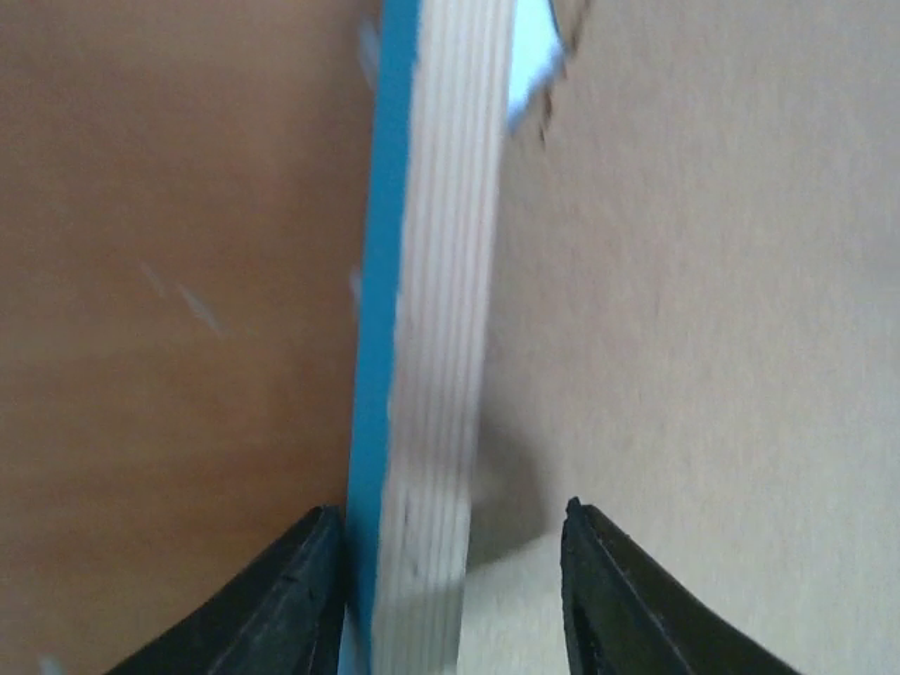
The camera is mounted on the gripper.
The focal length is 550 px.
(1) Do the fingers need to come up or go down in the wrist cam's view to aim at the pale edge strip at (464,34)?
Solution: up
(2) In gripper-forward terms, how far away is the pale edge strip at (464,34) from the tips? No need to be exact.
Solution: 2 cm
